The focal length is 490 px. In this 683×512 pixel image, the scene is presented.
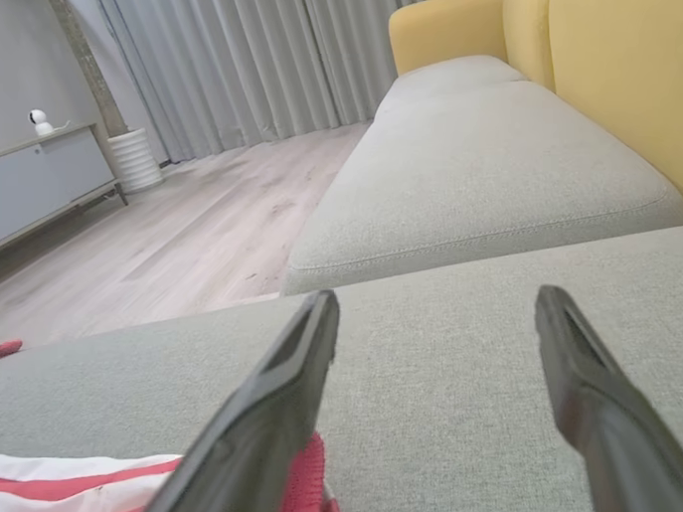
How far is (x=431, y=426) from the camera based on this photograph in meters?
0.269

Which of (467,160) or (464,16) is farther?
(464,16)

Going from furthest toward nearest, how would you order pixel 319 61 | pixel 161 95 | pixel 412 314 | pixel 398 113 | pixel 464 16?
pixel 161 95, pixel 319 61, pixel 464 16, pixel 398 113, pixel 412 314

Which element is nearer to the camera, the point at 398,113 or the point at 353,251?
the point at 353,251

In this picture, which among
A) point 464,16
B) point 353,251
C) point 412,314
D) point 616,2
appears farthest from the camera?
point 464,16

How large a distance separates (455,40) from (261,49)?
167.4 centimetres

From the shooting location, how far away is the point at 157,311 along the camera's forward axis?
1.567 metres

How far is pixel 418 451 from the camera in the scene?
257mm

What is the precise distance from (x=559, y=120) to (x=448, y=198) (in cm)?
38.7

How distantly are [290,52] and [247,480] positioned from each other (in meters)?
3.944

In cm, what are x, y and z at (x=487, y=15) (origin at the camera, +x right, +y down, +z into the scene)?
(75.7, -126.1, 248.0)

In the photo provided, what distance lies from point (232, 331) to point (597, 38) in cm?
90.4

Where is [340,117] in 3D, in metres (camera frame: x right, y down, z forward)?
(0.001, -1.055, 3.821)

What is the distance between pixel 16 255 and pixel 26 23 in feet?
4.604

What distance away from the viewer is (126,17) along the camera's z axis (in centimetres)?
382.0

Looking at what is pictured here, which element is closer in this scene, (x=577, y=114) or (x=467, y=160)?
(x=467, y=160)

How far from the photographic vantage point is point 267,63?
3762mm

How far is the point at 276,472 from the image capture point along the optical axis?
7.6 cm

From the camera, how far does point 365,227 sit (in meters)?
0.683

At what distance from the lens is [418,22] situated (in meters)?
2.621

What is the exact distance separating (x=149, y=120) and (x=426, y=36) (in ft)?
7.973

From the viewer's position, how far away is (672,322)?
0.283 metres

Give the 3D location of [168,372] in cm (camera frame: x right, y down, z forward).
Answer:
(-13.8, 9.5, 42.4)
